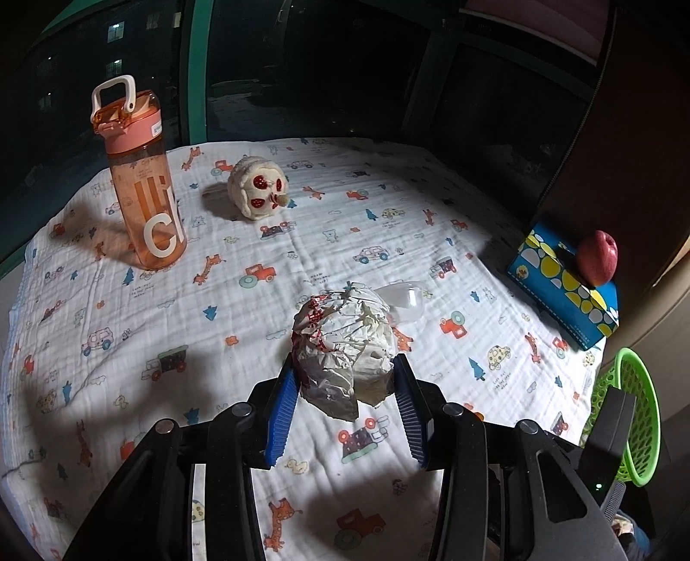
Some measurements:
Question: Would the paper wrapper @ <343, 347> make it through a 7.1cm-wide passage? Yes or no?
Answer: yes

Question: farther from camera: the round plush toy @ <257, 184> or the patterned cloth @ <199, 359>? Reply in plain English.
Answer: My answer is the round plush toy.

